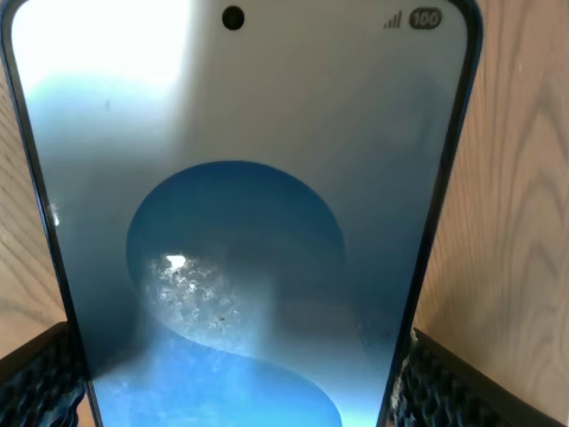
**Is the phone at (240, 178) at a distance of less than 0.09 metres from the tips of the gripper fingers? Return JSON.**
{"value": true}

